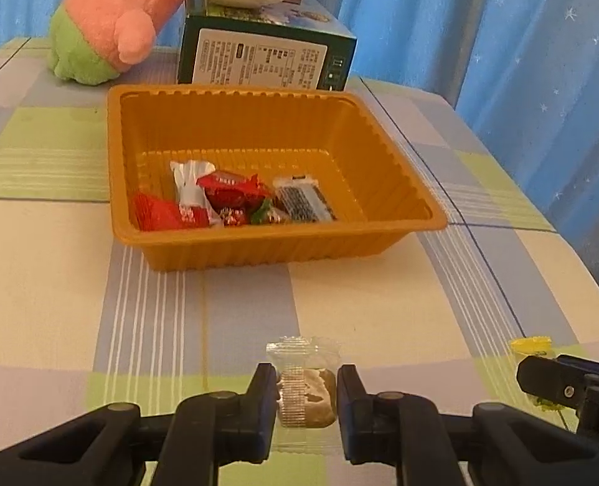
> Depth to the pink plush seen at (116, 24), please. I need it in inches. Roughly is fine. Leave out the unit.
19
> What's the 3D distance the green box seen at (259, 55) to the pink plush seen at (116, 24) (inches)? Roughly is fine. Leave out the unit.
7
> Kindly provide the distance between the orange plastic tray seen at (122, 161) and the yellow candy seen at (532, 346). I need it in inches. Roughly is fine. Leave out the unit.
12
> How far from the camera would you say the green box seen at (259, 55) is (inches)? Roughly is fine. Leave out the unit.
20
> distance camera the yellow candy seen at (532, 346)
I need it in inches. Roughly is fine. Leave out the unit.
9
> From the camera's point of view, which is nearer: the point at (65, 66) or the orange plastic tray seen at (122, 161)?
orange plastic tray seen at (122, 161)
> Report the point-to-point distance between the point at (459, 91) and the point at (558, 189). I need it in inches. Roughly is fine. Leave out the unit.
16
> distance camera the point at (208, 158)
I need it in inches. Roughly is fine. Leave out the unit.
19
